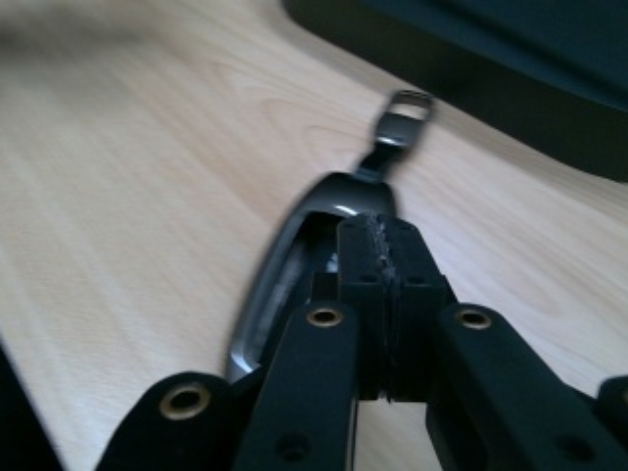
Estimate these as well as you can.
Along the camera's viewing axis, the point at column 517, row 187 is 162 mm out.
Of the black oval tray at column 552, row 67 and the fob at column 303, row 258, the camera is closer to the fob.
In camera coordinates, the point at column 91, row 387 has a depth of 131 mm.
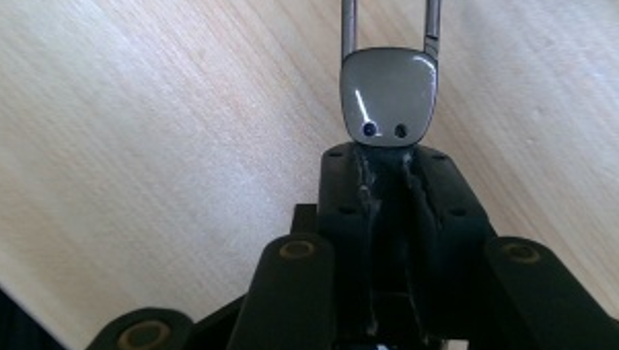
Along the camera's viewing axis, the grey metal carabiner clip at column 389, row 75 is 84 mm out.
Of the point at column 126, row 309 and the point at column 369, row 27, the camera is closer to the point at column 369, row 27.
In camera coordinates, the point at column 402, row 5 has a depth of 134 mm.
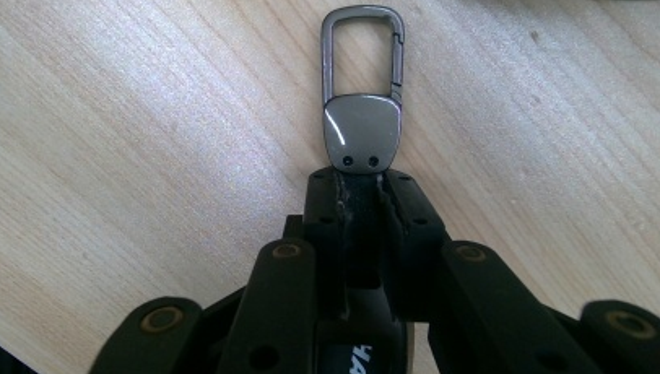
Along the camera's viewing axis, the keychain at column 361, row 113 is 81 mm out.
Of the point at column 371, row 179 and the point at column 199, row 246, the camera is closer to the point at column 371, row 179.
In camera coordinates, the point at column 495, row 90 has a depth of 100 mm.
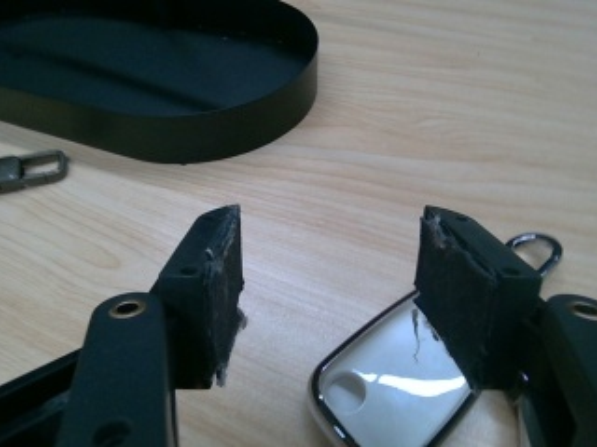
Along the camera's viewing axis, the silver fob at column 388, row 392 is 126 mm out.
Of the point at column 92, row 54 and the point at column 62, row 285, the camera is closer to the point at column 62, row 285.
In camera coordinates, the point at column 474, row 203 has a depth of 196 mm.
